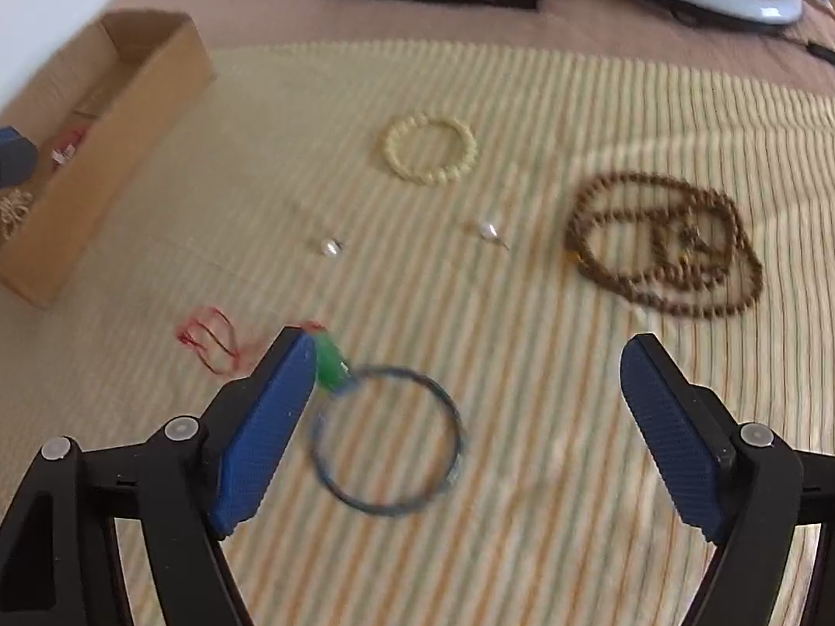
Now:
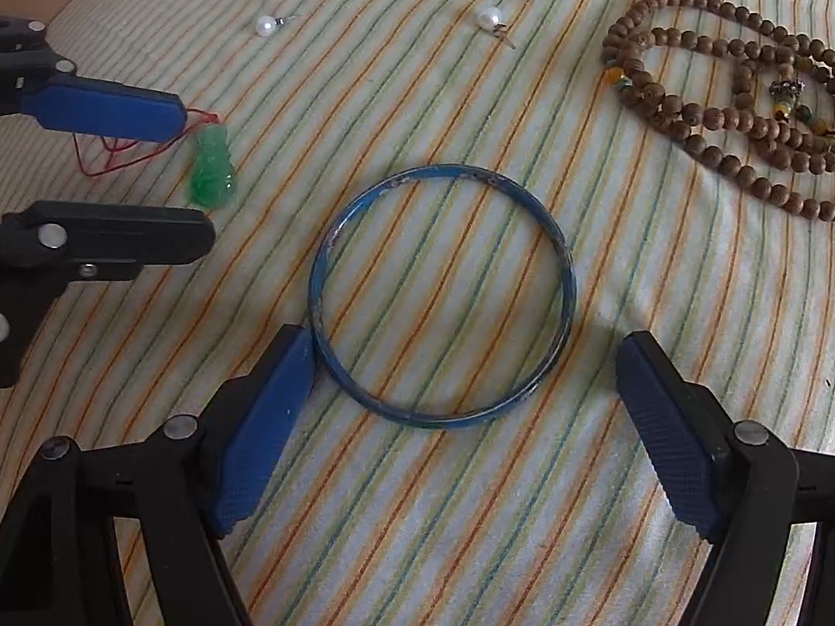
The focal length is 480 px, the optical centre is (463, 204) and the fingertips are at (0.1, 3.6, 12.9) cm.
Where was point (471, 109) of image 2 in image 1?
[491, 298]
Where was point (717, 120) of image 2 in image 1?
[641, 278]
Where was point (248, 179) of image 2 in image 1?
[359, 366]
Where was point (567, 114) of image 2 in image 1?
[550, 290]
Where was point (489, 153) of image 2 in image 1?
[509, 327]
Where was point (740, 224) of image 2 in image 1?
[664, 336]
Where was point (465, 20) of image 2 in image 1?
[471, 231]
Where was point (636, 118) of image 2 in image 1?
[591, 282]
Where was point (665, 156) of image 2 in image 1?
[612, 304]
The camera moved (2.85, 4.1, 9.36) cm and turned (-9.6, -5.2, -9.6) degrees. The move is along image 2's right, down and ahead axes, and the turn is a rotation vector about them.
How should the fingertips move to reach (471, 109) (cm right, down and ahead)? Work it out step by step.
In image 1: (491, 298)
Lens distortion: small
With the camera's turn undone = (491, 298) rotated by (9.6, 5.2, 9.6) degrees = (525, 224)
Shift in y = 224 - 109 = 115 px
Pixels from centre = 224 - 204 = 20 px
Depth = (focal length * move down - pixels from centre * move ahead) / shift = (480 * 4.1 - 20 * 9.36) / 115 = (1968 - 187.2) / 115 = 1780.8 / 115 = 15.5 cm
Right of the camera = (x - centre x) * depth / focal length = (471 - 463) * 15.5 / 480 = 0.3 cm
Down from the camera = (y - centre y) * depth / focal length = (109 - 204) * 15.5 / 480 = -3.1 cm
Offset = (right, down, depth) - fingertips = (0.3, -3.1, 15.5) - (0.1, 3.6, 12.9) = (0.2, -6.7, 2.6) cm
Between the fingers? no
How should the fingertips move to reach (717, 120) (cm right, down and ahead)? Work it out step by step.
In image 1: (641, 278)
Lens distortion: too large to triangulate
Estimated depth: about 13.1 cm
Right of the camera: about 7.8 cm
Down from the camera: about -2.6 cm
Offset = (right, down, depth) - fingertips = (7.8, -2.6, 13.1) - (0.1, 3.6, 12.9) = (7.7, -6.2, 0.2) cm
Between the fingers? no
